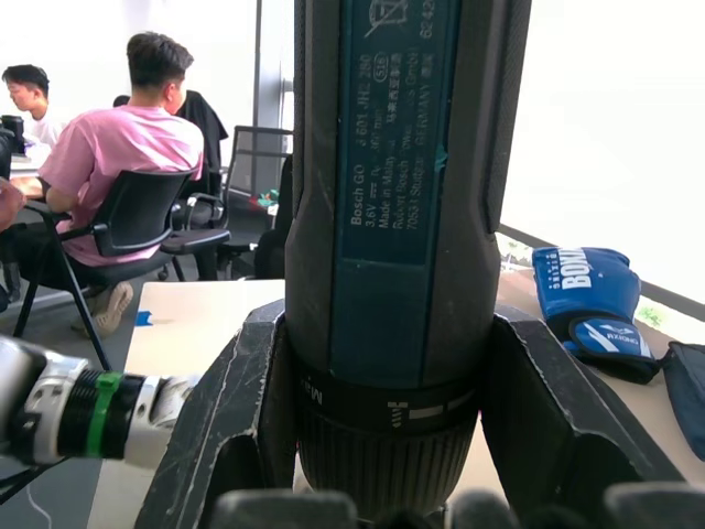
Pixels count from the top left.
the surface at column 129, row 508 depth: 12.2in
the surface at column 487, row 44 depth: 2.3in
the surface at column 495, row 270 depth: 2.7in
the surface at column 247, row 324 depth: 3.0in
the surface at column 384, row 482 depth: 3.1in
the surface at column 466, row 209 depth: 2.5in
